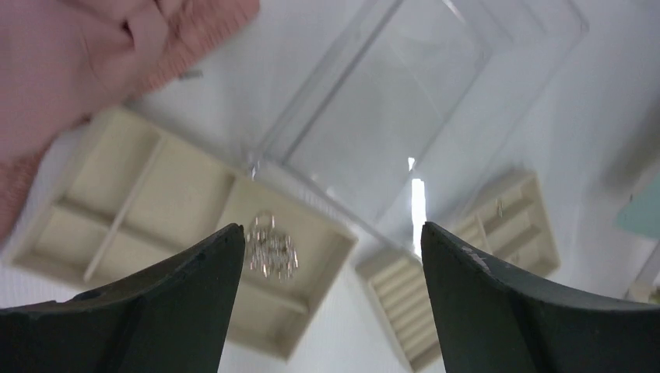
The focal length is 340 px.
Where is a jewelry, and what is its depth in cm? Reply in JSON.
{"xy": [271, 256], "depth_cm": 30.7}
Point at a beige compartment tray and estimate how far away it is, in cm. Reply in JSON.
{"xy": [147, 194], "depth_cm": 26.8}
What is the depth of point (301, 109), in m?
0.30
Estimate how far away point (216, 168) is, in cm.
28.2
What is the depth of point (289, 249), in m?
0.31
